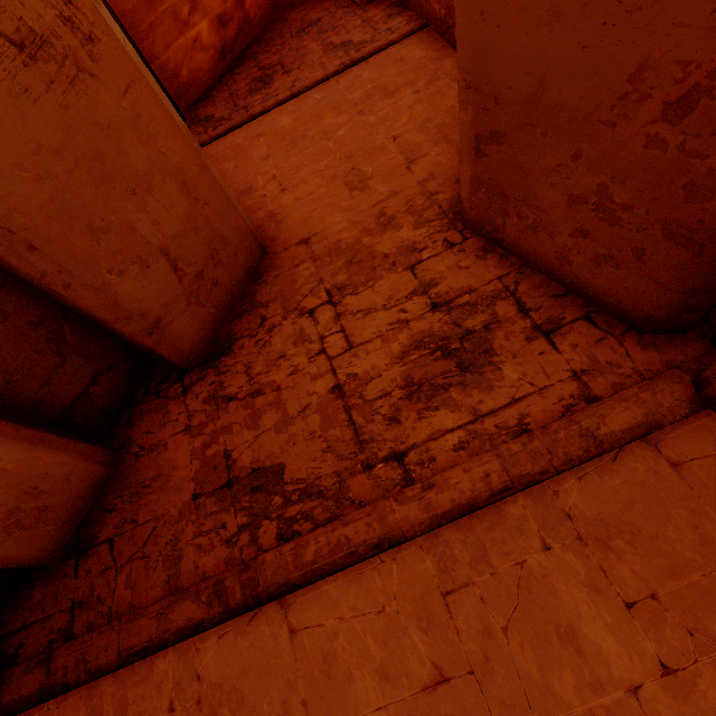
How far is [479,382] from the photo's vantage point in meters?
3.06

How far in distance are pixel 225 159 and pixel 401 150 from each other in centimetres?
306

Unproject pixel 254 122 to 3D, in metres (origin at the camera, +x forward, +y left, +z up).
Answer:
(6.25, 1.81, 4.11)

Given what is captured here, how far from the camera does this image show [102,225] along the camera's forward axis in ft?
9.31

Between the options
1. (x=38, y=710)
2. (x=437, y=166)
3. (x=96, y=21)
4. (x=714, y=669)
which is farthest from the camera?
(x=437, y=166)

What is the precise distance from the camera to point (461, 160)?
323cm

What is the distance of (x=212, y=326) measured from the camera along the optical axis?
4.04 metres

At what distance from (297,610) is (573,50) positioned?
13.0ft

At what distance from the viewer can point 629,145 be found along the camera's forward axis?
203 centimetres

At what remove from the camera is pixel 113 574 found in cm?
319

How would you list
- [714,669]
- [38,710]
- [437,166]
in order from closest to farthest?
[714,669]
[38,710]
[437,166]

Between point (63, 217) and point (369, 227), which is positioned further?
point (369, 227)

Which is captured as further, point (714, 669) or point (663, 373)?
point (663, 373)

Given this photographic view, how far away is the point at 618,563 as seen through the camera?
89.9 inches

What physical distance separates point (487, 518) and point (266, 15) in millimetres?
10938

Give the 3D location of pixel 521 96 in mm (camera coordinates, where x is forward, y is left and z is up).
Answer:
(2355, -1078, 1719)

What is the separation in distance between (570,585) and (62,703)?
3940mm

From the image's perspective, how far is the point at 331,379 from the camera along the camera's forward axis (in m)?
3.48

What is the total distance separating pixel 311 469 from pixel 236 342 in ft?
5.74

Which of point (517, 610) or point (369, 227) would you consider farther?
point (369, 227)

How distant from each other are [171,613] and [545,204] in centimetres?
438

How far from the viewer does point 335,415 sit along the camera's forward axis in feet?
10.8

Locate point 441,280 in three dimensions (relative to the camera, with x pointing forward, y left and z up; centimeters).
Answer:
(365, -85, 79)
